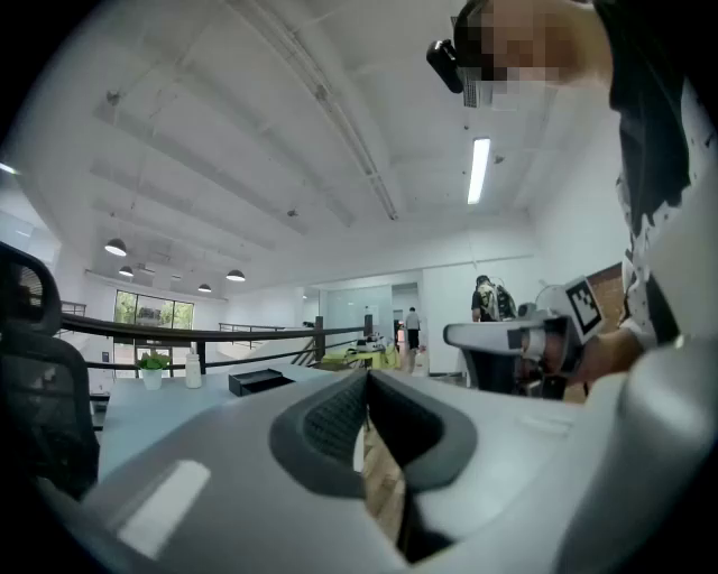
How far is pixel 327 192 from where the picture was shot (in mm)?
3212

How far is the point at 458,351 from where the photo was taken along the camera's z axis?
2.871 metres

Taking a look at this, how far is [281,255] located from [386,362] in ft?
15.626

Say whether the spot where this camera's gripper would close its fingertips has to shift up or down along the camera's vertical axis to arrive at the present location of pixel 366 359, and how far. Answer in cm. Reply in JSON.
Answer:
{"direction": "down", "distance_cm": 81.9}

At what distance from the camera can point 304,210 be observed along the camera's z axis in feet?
12.461

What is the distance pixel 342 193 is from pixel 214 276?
6331 mm

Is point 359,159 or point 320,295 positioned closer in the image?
point 359,159

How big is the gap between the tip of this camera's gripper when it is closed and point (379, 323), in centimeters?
557.0

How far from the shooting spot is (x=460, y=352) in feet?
9.362

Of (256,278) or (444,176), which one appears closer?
(444,176)

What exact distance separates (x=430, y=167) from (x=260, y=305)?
6109 mm

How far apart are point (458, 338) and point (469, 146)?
3160mm

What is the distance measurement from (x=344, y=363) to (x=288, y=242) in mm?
4559

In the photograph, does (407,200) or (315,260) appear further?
(315,260)

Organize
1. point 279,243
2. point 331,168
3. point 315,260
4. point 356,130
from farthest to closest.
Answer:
1. point 279,243
2. point 315,260
3. point 331,168
4. point 356,130

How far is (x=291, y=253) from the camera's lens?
4964 millimetres

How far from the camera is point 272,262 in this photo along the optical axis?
17.279 ft

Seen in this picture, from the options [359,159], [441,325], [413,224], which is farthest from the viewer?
[413,224]

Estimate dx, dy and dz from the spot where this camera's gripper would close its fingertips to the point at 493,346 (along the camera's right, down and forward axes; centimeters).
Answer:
(11.3, 0.4, 2.2)

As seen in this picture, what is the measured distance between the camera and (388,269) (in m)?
3.698

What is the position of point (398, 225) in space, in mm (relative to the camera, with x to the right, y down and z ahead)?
(810, -1415, 3783)

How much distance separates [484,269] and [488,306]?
112.5 centimetres

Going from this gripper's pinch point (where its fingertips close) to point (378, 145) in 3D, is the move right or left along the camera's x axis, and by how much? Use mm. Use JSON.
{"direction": "right", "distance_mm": 194}

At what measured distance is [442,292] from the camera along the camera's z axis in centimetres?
321.2

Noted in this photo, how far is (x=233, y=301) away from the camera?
19.739 ft

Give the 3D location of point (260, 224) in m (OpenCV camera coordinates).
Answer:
(-2.869, -1.712, 4.118)

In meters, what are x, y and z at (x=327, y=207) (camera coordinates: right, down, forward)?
(-0.827, -1.749, 3.520)
